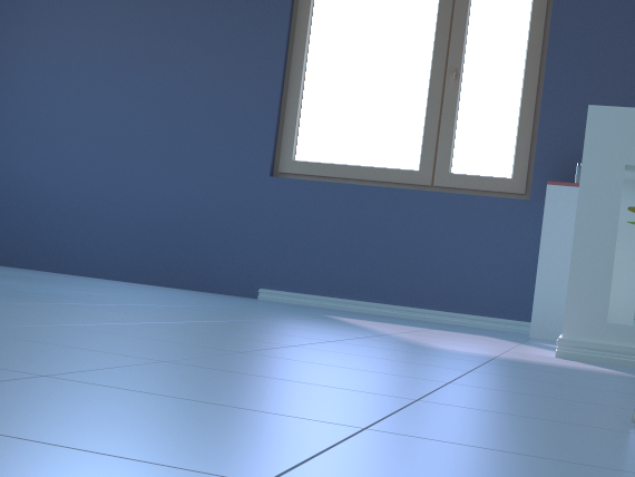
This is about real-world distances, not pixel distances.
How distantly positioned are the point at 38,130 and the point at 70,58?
494 millimetres

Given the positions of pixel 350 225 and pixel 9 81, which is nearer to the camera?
pixel 350 225

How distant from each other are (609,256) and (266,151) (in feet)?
9.70

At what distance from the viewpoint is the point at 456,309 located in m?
5.40

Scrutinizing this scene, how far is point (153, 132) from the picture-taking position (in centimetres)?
593

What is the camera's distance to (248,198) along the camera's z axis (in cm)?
574

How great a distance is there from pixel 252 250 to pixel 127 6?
5.61 feet

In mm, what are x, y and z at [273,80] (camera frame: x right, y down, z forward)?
(-257, -916, 5758)

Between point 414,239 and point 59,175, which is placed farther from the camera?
point 59,175

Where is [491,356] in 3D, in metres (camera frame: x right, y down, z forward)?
(0.48, 0.33, 2.74)

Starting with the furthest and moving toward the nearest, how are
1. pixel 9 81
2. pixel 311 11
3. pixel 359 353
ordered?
pixel 9 81 → pixel 311 11 → pixel 359 353

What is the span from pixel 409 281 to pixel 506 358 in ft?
9.02

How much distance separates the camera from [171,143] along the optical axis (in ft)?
19.3

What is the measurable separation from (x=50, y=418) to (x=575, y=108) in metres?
4.80

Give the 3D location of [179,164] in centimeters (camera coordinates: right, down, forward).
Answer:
(-82, -44, 587)

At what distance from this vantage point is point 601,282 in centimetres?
310

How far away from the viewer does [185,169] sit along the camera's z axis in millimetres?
5860

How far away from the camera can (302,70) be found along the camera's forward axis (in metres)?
5.76

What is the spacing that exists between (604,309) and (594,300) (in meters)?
0.04

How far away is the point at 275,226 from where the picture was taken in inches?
224

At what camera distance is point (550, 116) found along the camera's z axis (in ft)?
17.5

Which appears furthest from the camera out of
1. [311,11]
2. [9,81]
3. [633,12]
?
[9,81]

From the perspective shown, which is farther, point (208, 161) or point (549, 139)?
point (208, 161)
